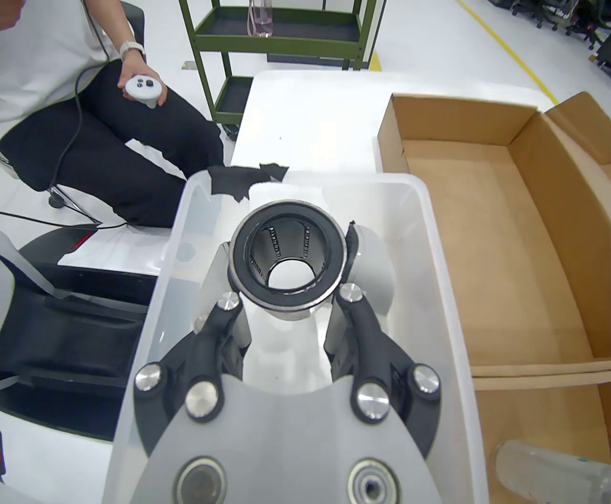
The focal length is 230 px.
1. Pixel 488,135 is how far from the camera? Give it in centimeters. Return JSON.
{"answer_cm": 31.5}
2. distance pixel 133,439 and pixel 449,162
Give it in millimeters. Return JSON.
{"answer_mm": 427}
